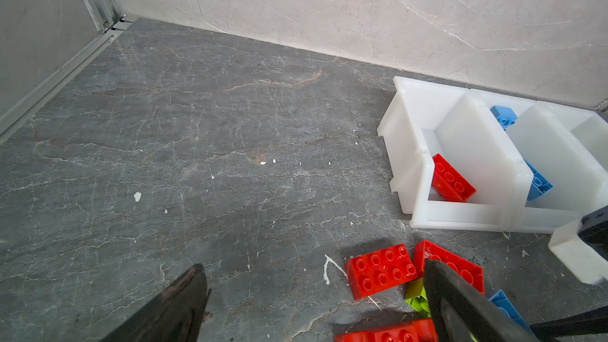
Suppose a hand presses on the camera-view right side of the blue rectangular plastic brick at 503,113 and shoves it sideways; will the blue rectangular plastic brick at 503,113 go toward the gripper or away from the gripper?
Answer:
toward the gripper
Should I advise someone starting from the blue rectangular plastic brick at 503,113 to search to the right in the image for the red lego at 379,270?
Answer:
no
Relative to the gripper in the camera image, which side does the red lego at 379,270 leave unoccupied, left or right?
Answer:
left
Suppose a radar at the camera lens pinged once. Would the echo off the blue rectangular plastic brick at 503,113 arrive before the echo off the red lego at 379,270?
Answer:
no
